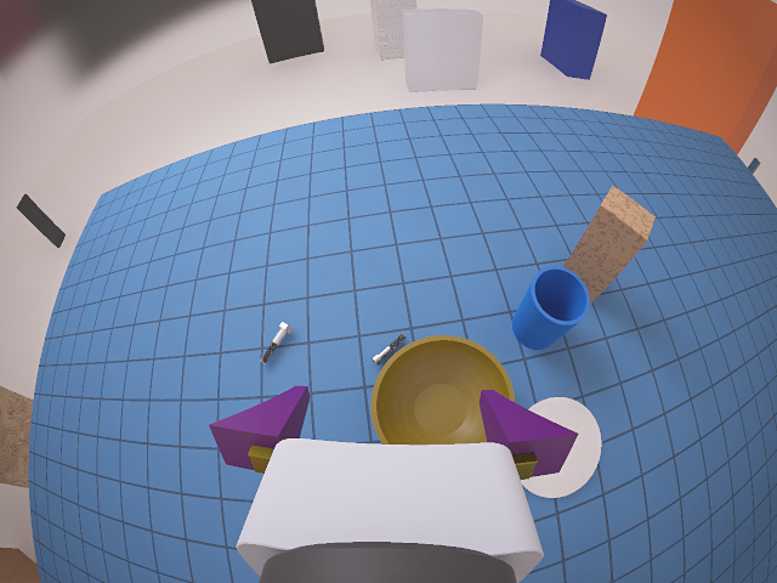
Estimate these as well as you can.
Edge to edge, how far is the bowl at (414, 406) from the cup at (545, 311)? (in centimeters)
~4 centimetres
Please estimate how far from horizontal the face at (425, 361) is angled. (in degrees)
~45°
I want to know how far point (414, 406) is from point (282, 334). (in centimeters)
~14 centimetres
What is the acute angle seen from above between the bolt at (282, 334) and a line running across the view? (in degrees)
~61°
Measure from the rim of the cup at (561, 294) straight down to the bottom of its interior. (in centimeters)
~6 centimetres
